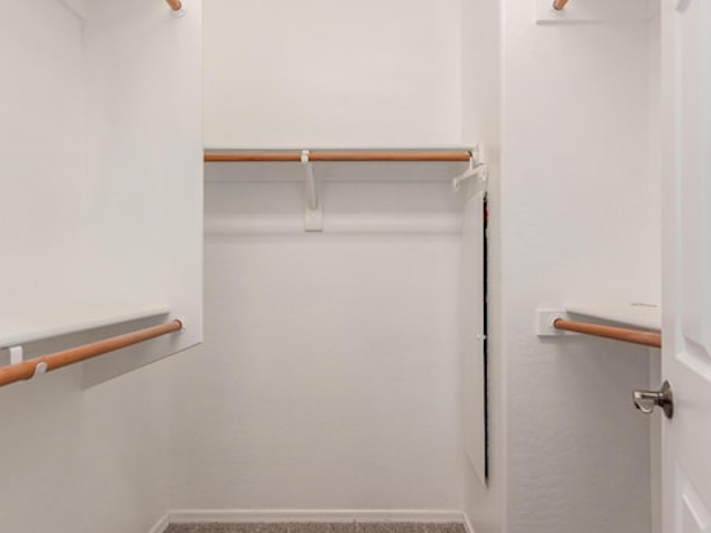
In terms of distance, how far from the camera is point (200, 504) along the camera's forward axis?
231 centimetres

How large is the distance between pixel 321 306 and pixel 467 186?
814 mm

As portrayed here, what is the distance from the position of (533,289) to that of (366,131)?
1080 millimetres

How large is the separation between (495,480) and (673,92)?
1369 millimetres

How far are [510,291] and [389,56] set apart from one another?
125 cm

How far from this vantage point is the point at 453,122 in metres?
2.31

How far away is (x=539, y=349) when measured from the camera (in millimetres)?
1647

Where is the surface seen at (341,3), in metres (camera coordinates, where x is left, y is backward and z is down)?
(0.06, -2.31, -1.16)

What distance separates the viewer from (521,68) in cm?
163

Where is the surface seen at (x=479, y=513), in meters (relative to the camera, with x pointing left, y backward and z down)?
(-0.47, -1.99, 0.94)

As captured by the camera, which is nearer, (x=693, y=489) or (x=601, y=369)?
(x=693, y=489)

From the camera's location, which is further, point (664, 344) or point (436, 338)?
point (436, 338)

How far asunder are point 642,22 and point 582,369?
1.11 meters

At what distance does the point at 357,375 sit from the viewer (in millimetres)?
2318

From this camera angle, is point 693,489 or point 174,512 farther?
point 174,512

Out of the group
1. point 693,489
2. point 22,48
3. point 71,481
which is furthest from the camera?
point 71,481

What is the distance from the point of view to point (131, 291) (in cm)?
155

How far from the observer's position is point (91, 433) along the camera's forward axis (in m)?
1.69

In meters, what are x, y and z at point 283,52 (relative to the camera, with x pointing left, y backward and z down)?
(0.32, -2.32, -0.94)

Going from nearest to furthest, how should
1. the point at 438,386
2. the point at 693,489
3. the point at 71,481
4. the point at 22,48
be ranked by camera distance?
the point at 693,489, the point at 22,48, the point at 71,481, the point at 438,386

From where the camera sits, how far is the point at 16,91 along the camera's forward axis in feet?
4.29

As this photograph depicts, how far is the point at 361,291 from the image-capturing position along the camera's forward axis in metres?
2.31

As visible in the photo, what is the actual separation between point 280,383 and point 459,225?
41.5 inches
